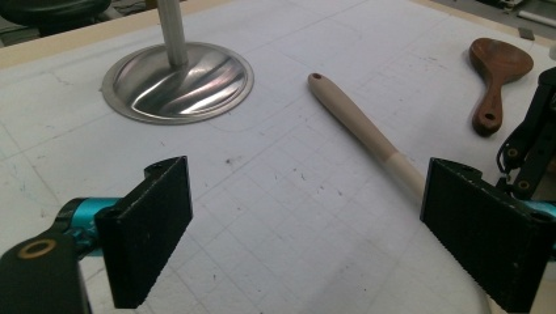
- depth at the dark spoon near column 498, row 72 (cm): 33
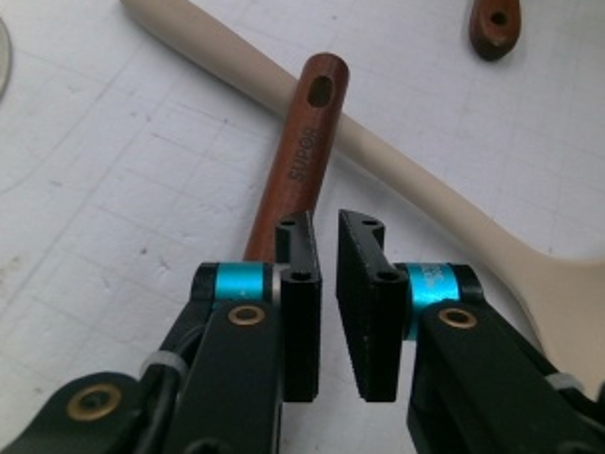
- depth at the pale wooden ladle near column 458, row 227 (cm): 16
